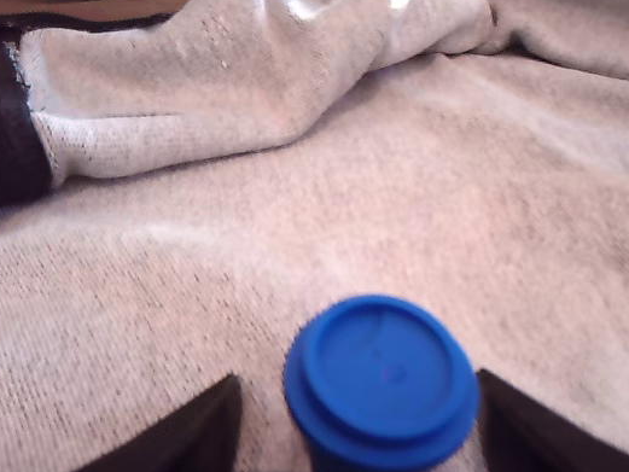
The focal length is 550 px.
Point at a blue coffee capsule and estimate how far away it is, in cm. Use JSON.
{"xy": [378, 385], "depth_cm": 9.2}
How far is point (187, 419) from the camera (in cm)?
10.6
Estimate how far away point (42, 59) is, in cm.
22.1
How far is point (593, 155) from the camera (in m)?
0.224
